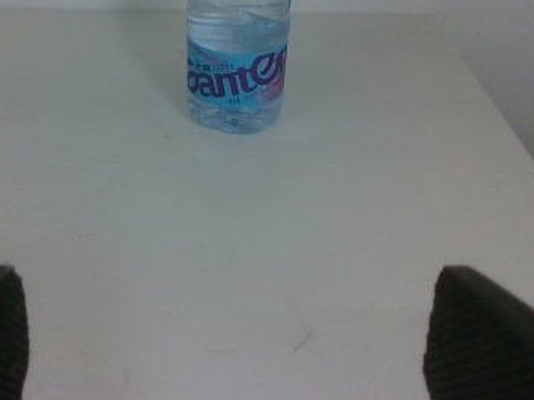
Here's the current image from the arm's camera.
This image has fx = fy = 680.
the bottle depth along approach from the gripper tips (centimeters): 31
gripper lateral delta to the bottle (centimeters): 2 to the right
